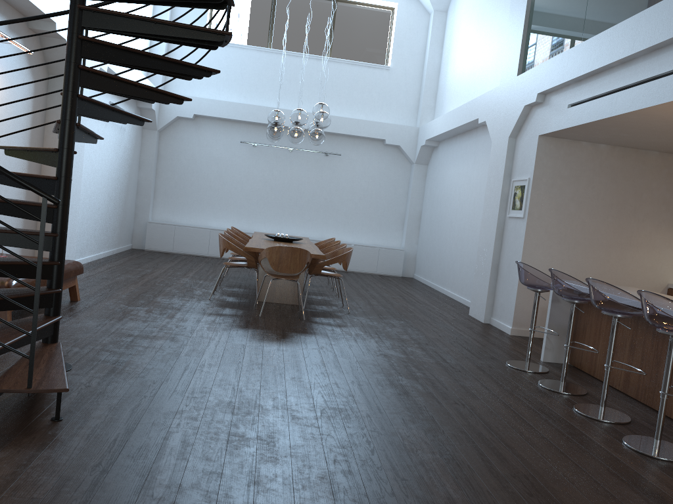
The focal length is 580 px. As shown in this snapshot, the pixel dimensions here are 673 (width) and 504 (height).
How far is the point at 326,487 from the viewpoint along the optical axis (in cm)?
273

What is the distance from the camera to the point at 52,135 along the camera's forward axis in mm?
7190

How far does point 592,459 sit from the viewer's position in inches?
136

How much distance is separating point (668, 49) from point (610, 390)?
296 centimetres

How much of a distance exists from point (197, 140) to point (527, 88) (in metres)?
7.63

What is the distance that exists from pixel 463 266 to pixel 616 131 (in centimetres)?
406

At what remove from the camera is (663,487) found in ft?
10.4

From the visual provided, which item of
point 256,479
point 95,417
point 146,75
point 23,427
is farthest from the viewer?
point 146,75

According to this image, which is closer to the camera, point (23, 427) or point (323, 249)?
point (23, 427)

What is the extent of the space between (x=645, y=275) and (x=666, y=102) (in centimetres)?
327

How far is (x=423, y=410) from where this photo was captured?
3999 mm

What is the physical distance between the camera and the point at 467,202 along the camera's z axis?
33.1 feet

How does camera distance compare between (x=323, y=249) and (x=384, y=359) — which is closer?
(x=384, y=359)

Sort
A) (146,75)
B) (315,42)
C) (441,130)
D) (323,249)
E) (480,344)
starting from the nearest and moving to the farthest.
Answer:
(480,344) < (323,249) < (441,130) < (146,75) < (315,42)

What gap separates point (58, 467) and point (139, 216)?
10374 millimetres

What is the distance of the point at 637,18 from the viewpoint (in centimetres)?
519

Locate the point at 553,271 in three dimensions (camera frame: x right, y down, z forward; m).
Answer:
(1.84, 0.16, 4.94)

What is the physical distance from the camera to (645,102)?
511cm

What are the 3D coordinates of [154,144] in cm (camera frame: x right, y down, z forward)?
(-386, -229, 1233)

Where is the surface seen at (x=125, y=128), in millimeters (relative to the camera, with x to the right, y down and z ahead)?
(-3948, -2315, 10889)

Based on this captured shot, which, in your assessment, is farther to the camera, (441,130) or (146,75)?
(146,75)

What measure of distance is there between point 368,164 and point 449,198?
8.78 ft

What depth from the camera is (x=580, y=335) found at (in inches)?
231
